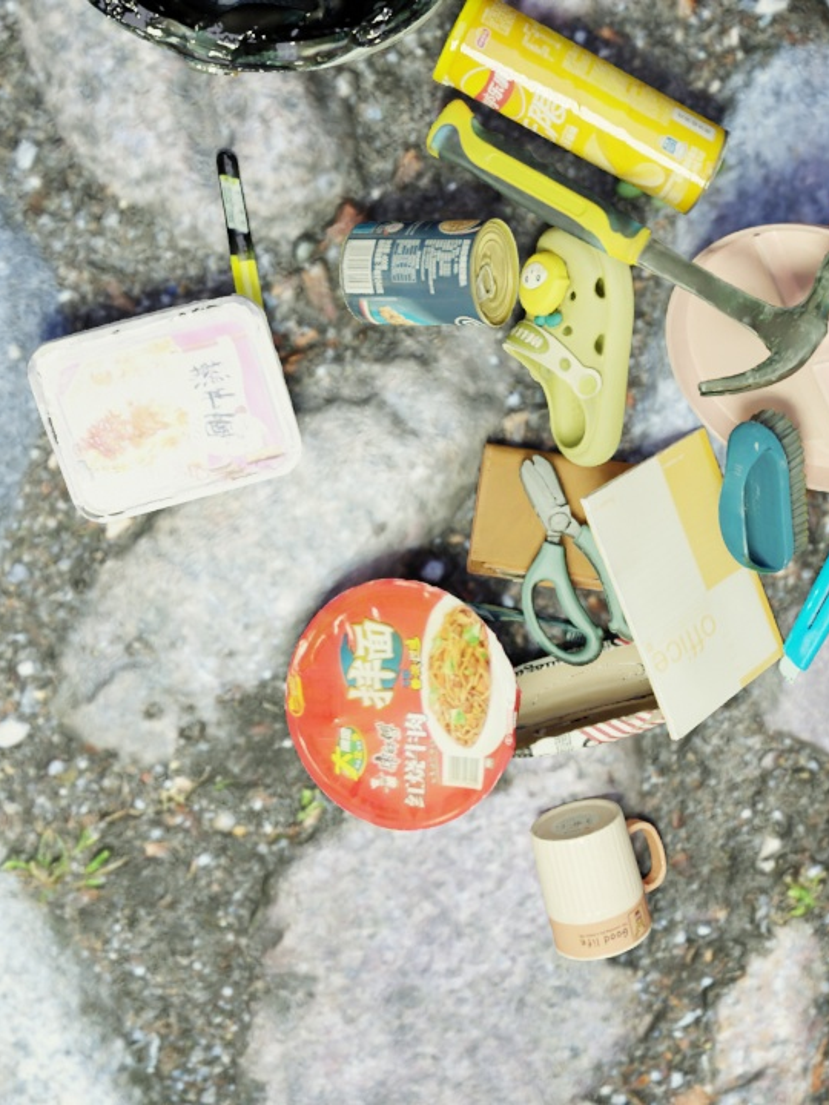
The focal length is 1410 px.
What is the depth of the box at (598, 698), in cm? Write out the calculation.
Edges: (515, 752), (664, 718)
True size parallel to the image plane ≈ 12.3 cm
Apparent size = √((664 - 515)² + (752 - 718)²) = 153 px
Depth = focal length · true size / apparent size = 1410 · 12.3 / 153 = 113.4 cm
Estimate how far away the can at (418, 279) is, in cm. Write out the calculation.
Edges: (339, 268), (520, 270)
True size parallel to the image plane ≈ 13.1 cm
Apparent size = √((520 - 339)² + (270 - 268)²) = 181 px
Depth = focal length · true size / apparent size = 1410 · 13.1 / 181 = 102.0 cm
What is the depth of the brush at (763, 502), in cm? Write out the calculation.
Edges: (760, 411), (766, 574)
True size parallel to the image plane ≈ 12.7 cm
Apparent size = √((766 - 760)² + (574 - 411)²) = 163 px
Depth = focal length · true size / apparent size = 1410 · 12.7 / 163 = 109.9 cm
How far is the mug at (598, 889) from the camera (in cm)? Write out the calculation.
Edges: (598, 797), (598, 959)
True size parallel to the image plane ≈ 13.4 cm
Apparent size = 959 - 797 = 162 px
Depth = focal length · true size / apparent size = 1410 · 13.4 / 162 = 116.6 cm
